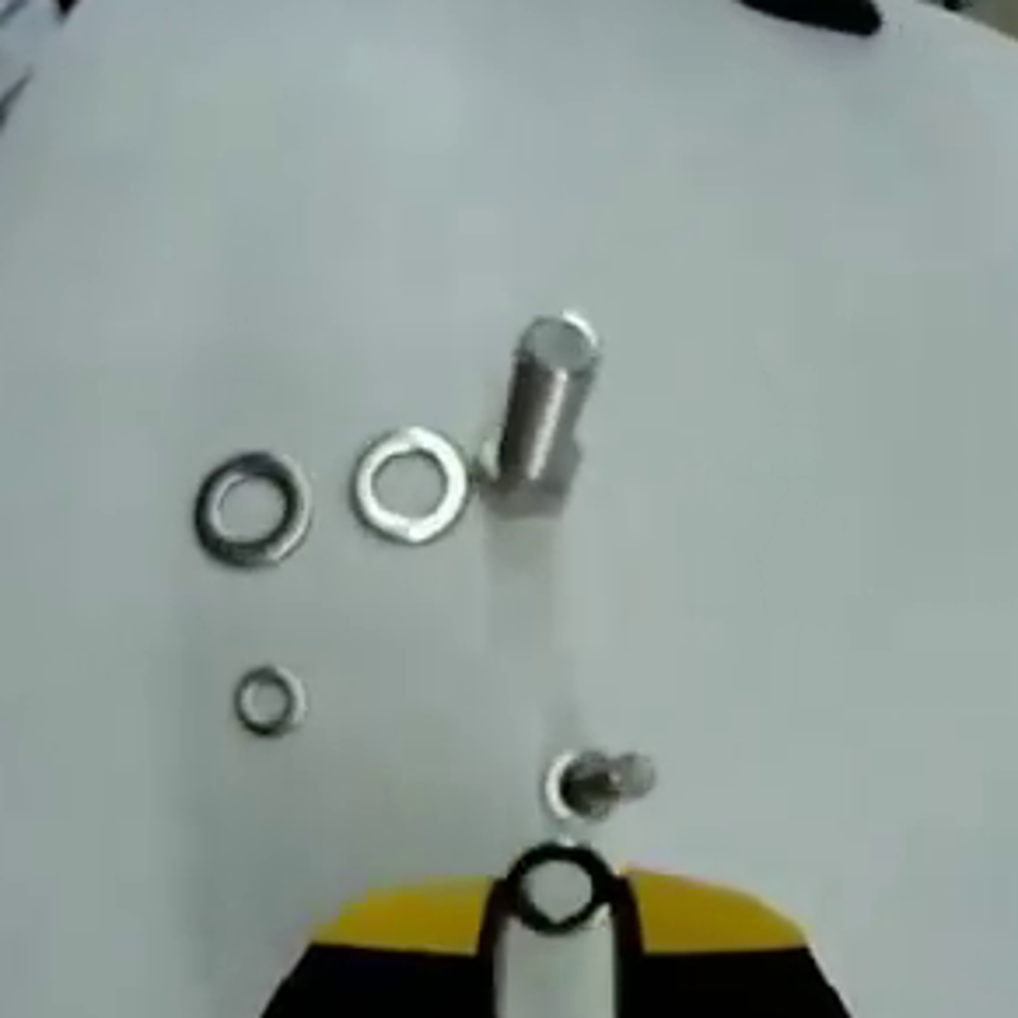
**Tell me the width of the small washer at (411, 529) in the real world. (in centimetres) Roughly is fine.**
3

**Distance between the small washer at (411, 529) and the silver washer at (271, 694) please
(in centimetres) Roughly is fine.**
6

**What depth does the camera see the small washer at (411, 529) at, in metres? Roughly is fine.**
0.21

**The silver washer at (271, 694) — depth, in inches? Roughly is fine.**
8

